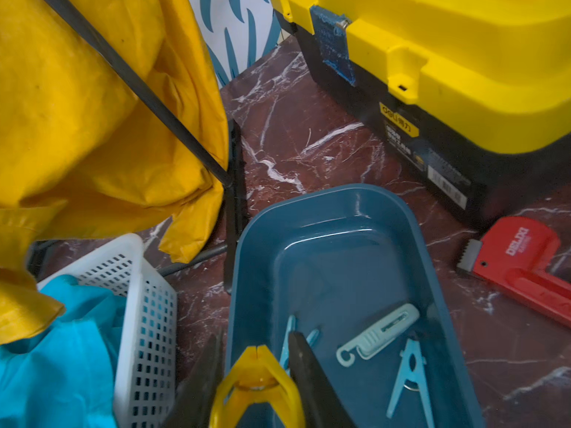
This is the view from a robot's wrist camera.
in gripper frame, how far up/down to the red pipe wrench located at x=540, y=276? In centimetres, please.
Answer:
down by 3.4
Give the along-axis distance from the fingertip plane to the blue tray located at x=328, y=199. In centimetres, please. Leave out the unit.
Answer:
16.0
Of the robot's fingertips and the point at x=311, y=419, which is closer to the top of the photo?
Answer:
The robot's fingertips.
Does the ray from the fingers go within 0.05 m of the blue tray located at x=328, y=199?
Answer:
No.
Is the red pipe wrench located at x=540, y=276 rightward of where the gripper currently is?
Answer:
Yes.
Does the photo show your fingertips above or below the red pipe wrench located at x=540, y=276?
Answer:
Below.
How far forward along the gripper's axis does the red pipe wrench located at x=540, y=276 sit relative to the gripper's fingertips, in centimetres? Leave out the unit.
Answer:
7.5
